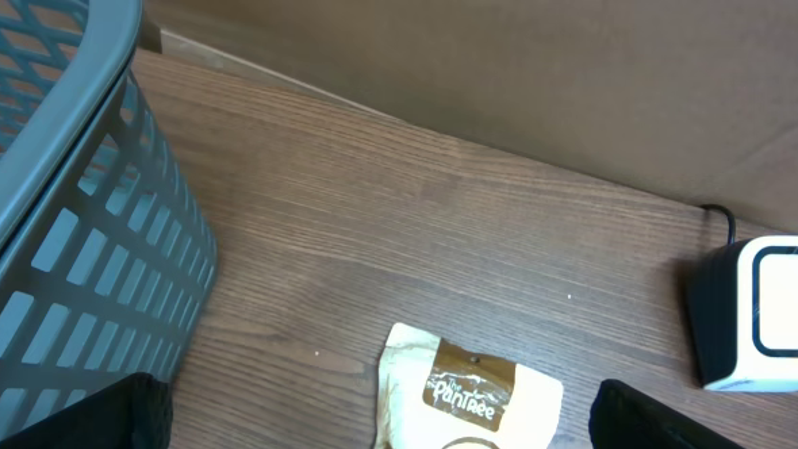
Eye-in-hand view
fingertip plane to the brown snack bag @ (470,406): 0.19 meters.
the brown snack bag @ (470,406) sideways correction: Right 0.08 meters.
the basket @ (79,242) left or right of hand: Left.
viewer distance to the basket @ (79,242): 0.19 meters.
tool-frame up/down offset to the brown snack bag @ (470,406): Down 0.20 meters.
